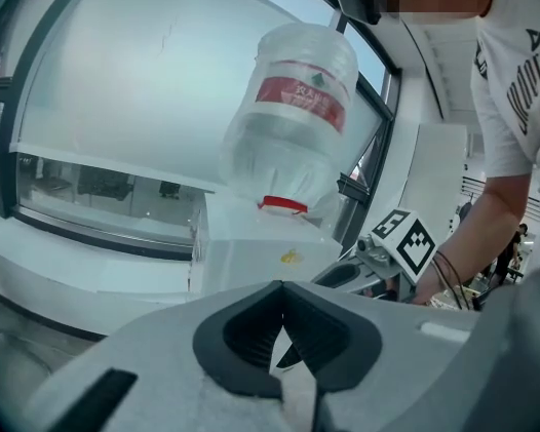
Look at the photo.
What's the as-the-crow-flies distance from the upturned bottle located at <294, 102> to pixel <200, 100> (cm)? 64.0
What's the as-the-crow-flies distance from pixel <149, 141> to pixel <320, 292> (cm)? 87.9
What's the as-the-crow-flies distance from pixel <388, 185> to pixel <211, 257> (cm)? 148.5
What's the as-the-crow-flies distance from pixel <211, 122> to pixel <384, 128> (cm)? 148.3
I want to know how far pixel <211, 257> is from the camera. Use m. 0.213
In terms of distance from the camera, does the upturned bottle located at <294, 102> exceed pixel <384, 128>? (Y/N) N.
